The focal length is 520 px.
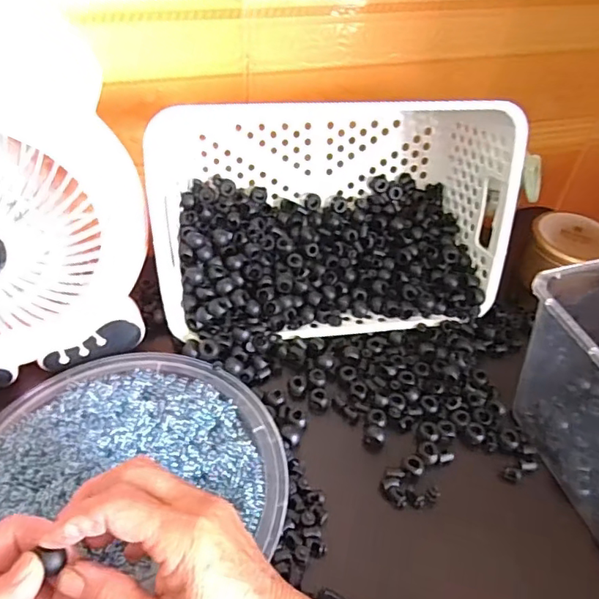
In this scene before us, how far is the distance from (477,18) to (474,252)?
0.232m

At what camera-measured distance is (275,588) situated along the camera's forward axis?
0.872ft

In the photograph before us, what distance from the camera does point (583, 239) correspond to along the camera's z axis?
1.804ft

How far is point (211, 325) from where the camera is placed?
47.3cm

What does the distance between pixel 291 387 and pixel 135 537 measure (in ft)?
0.749

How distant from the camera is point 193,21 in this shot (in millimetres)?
442

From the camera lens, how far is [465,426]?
1.437 feet

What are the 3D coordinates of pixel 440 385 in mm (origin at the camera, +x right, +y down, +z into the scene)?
(126, 77, 465)

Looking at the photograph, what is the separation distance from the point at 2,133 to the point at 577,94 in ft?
2.055

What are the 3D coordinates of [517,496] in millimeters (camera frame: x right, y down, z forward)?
(173, 156, 414)

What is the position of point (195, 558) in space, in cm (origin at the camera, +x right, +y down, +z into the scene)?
(-4.9, 12.1, 24.5)

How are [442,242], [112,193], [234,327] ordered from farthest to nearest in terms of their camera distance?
[442,242]
[234,327]
[112,193]

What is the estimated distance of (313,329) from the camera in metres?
0.496

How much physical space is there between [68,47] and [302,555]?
377mm

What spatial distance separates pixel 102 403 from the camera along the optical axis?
42.6 centimetres

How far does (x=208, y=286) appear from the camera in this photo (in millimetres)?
482

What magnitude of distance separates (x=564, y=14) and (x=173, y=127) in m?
0.428

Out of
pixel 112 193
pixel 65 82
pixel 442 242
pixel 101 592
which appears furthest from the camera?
pixel 442 242

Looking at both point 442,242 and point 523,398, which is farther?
point 442,242

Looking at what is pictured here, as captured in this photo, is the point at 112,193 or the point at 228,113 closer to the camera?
the point at 112,193

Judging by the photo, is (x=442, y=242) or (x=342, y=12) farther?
(x=442, y=242)

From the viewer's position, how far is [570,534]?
0.390m

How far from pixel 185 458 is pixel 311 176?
0.297 metres
